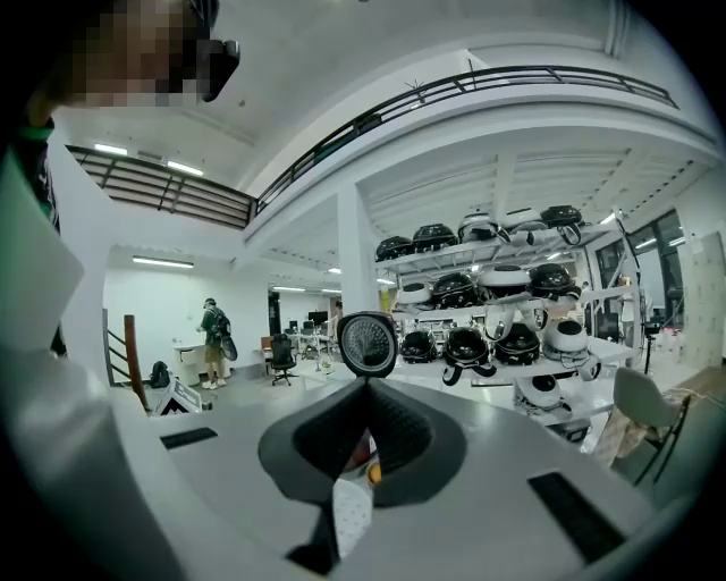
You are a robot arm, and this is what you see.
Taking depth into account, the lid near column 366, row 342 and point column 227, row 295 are four hundred thirty-seven centimetres apart.
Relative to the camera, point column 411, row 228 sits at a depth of two hundred ninety-seven centimetres.
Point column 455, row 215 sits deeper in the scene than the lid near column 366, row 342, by one hundred seventy-nine centimetres.
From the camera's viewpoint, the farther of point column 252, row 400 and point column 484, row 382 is point column 252, row 400.
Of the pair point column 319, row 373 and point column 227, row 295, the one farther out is point column 227, row 295.
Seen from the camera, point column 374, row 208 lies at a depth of two hundred thirty-one centimetres.
